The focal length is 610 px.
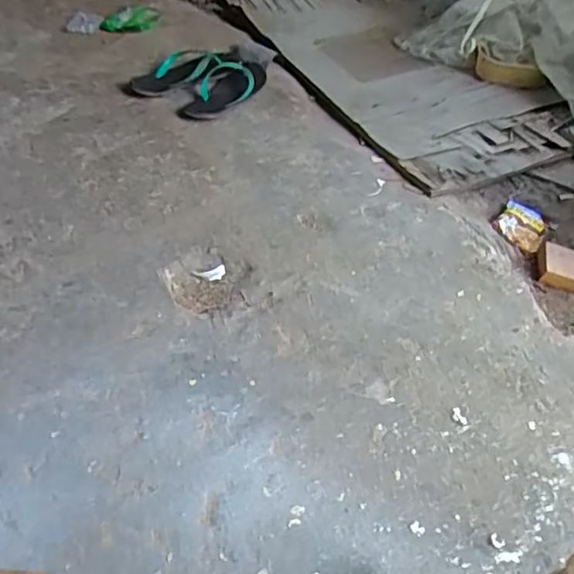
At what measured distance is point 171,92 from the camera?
57.32 inches

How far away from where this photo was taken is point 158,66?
4.993 ft

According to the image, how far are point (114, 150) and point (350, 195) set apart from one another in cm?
50.2

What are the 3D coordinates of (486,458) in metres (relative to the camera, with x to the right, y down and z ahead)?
(0.270, 0.232, 0.827)

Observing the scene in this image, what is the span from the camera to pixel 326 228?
114.7 centimetres

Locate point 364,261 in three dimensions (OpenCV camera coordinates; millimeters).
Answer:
(138, -46, 1084)

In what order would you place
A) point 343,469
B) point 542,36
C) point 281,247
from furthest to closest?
point 542,36, point 281,247, point 343,469

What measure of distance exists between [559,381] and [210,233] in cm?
62.8

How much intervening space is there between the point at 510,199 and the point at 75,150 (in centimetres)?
92.0

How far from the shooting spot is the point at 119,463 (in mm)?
784

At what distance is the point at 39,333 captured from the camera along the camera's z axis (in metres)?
0.924

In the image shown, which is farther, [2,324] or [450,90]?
[450,90]

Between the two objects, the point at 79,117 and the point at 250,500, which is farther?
the point at 79,117

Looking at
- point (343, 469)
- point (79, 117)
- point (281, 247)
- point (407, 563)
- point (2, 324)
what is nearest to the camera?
point (407, 563)

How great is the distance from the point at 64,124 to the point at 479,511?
111.9 cm

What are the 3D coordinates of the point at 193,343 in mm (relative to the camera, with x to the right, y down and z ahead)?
(-142, 85, 931)

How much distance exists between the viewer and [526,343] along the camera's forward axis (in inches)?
38.98

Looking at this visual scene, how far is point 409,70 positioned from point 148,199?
2.756 ft

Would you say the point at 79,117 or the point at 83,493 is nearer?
the point at 83,493

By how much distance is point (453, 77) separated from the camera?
5.223ft

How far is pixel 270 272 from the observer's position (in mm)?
1051

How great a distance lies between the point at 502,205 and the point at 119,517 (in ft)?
3.235

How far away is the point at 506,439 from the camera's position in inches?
33.52
